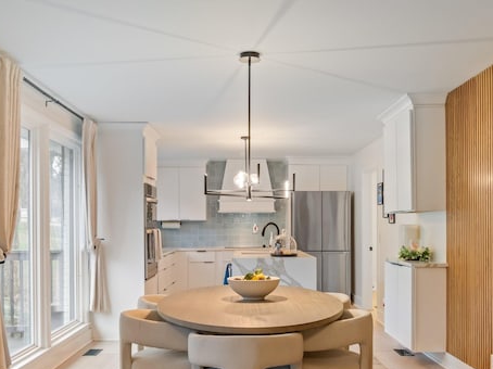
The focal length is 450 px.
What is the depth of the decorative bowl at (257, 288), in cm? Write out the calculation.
Edge pixels: (228, 284), (279, 284)
True span ≈ 33.6 cm
Span in pixels = 279 - 228 = 51 px
Distance = focal length × true span / span in pixels = 450 × 33.6 / 51 = 296.5 cm
